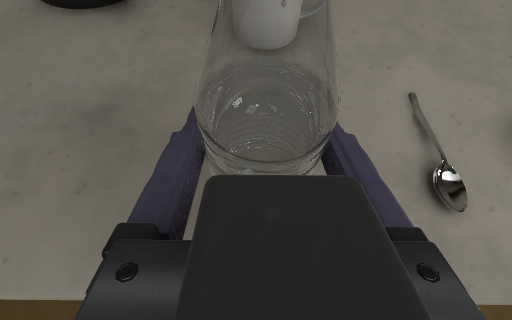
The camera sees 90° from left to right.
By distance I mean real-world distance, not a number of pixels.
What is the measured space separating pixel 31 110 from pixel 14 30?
0.464 feet

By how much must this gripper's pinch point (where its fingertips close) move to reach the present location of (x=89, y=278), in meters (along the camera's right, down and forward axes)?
(-0.133, 0.121, 0.035)

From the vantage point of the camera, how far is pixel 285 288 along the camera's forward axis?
0.107 ft

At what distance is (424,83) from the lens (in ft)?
0.989

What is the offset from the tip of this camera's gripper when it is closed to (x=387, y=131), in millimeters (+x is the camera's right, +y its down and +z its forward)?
(134, -1, 103)

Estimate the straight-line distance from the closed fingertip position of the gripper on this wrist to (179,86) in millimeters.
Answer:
163

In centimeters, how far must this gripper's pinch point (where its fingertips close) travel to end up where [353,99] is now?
16.6

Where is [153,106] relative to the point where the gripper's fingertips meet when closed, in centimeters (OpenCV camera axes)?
(-11.4, -2.9, 11.1)

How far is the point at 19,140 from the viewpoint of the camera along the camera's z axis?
0.255m

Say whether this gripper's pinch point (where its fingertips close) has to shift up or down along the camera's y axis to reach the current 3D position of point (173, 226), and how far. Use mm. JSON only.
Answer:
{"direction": "down", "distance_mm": 50}

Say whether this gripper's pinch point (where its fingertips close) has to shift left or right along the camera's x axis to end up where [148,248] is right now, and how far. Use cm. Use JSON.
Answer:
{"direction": "left", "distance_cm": 2.9}

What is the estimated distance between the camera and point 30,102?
0.276 m

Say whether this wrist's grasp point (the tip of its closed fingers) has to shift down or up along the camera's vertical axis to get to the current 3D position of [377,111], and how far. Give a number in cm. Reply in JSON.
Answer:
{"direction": "up", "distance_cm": 2.4}

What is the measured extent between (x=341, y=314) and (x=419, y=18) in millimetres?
444

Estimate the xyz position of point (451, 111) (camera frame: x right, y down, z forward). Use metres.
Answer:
(0.215, -0.053, 0.284)

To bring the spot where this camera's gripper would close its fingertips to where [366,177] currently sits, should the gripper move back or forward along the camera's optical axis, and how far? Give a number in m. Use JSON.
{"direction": "back", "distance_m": 0.064}

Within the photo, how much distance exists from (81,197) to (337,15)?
0.375 meters

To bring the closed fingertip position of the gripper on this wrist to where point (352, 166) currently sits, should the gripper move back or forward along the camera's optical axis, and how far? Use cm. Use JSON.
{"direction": "back", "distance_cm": 5.9}

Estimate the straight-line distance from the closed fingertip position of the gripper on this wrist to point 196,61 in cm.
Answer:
18.4

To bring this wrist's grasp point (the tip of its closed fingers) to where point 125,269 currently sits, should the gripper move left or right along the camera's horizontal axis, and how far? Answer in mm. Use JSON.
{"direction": "left", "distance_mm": 32}
